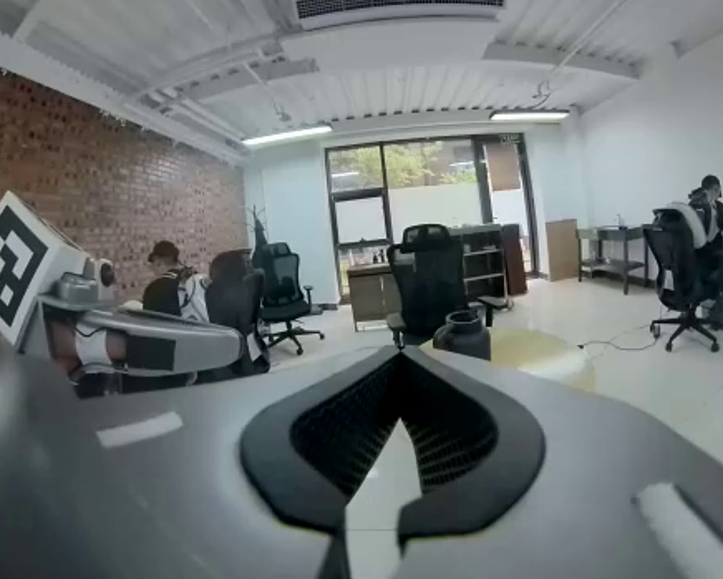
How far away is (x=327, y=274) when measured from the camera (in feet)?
13.469

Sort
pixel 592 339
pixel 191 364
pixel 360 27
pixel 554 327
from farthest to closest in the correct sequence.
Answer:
pixel 554 327
pixel 592 339
pixel 360 27
pixel 191 364

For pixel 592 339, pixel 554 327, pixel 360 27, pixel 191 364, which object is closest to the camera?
pixel 191 364

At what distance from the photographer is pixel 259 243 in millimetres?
3587

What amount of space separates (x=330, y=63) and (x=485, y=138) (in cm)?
318.1

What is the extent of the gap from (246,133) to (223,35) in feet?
7.141

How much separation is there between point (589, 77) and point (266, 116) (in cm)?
456.0

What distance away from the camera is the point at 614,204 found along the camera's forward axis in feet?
7.715

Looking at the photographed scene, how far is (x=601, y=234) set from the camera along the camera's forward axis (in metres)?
2.563

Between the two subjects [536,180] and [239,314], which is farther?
[536,180]

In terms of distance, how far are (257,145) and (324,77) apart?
2.000 metres

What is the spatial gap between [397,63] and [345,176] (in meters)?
2.434

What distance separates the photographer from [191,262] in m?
2.881

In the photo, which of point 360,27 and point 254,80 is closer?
point 360,27

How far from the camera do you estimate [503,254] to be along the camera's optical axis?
8.636 ft

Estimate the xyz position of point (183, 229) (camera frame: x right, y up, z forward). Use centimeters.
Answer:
(-216.8, 61.5, 272.2)

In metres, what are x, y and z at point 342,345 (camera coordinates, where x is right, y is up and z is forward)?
(-0.210, -0.613, 2.787)

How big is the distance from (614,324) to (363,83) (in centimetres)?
389.6

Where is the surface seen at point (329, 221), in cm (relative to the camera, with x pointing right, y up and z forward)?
(-54.4, 108.6, 398.2)

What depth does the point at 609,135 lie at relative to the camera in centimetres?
204.0

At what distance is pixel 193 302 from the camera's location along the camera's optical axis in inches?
55.64

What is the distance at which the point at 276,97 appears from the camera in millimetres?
2328

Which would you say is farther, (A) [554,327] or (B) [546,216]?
(B) [546,216]
